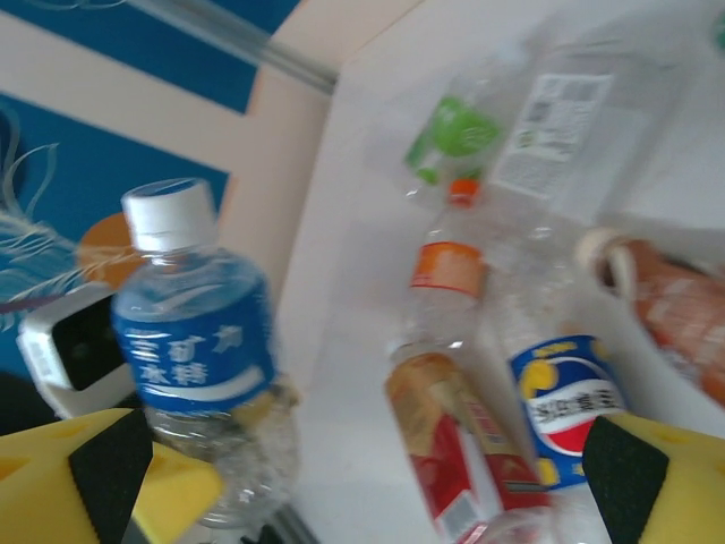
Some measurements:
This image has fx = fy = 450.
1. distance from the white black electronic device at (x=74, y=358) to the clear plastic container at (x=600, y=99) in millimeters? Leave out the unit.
333
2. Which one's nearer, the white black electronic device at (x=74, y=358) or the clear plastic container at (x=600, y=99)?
white black electronic device
